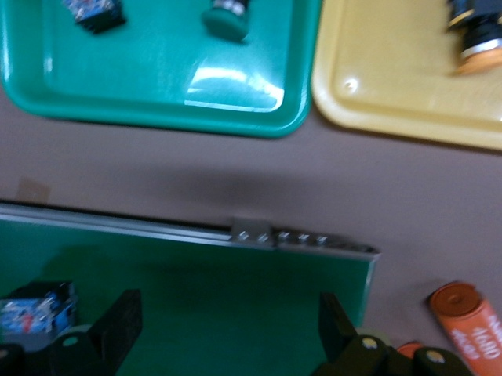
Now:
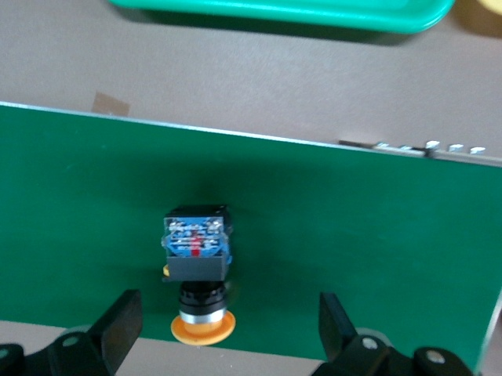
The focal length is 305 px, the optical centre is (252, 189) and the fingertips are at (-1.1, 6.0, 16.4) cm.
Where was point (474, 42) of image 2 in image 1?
[335, 137]
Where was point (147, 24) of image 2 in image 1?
[63, 124]
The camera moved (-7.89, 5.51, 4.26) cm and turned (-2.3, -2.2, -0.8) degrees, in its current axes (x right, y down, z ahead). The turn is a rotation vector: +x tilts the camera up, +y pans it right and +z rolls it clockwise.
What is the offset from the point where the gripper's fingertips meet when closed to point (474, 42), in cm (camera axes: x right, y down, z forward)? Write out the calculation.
In image 1: (335, 137)
Lens distortion: small
Corrected for the turn = (335, 137) rotated by (2.3, 2.2, 0.8) degrees = (349, 125)
Disparity in x = 349 - 474 = -125 px
Pixels from centre = 349 - 252 = 97 px
Depth = (focal length * move right - pixels from centre * move ahead) / disparity = (305 * (-7.89) - 97 * 4.26) / (-125) = (-2406.45 - 413.22) / (-125) = -2819.67 / (-125) = 22.6 cm
Right of the camera ~ 16.7 cm
Down from the camera ~ -11.0 cm
From the fingertips = (right, down, depth) - fingertips = (16.7, -11.0, 22.6) - (-1.1, 6.0, 16.4) = (17.8, -17.0, 6.2) cm
Would closing now pinch that exact spot? no
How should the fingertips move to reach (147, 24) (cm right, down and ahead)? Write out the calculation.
In image 1: (63, 124)
Lens distortion: small
Corrected for the turn = (63, 124) rotated by (2.3, 2.2, 0.8) degrees = (78, 110)
Disparity in y = 110 - 24 = 86 px
Pixels from centre = 110 - 189 = -79 px
Depth = (focal length * move down - pixels from centre * move ahead) / disparity = (305 * 5.51 - (-79) * 4.26) / 86 = (1680.55 - (-336.54)) / 86 = 2017.09 / 86 = 23.5 cm
Right of the camera ~ -8.2 cm
Down from the camera ~ -12.9 cm
From the fingertips = (right, down, depth) - fingertips = (-8.2, -12.9, 23.5) - (-1.1, 6.0, 16.4) = (-7.1, -18.9, 7.1) cm
Would closing now pinch that exact spot? no
